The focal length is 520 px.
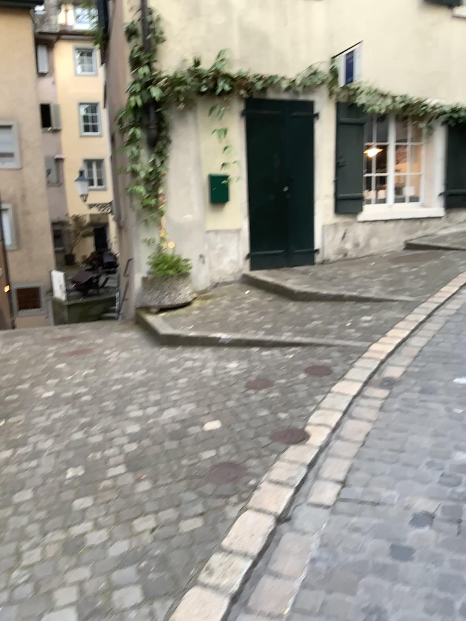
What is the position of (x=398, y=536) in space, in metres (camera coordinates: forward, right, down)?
(2.01, 0.63, 0.88)

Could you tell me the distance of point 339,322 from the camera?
4.76m

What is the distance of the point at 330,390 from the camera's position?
3.36 meters

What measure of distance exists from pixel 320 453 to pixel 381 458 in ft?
0.98

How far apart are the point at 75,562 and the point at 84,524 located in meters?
0.24

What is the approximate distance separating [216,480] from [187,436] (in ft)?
1.68

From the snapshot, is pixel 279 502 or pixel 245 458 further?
pixel 245 458

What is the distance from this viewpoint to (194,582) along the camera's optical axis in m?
1.83

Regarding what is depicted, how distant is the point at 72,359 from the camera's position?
15.9 ft

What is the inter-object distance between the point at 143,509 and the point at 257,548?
560 millimetres

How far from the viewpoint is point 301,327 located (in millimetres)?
4812

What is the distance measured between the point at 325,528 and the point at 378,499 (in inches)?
11.8

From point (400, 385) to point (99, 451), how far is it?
1.92 m

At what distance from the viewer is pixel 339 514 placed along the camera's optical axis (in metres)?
2.18

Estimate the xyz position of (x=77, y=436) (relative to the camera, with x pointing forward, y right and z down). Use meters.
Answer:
(3.05, -0.92, 0.75)

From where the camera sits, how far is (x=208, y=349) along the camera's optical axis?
4656mm

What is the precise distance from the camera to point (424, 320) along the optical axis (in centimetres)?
460

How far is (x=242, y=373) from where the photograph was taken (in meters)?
3.85

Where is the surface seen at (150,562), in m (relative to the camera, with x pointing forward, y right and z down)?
(1.94, -0.31, 0.95)
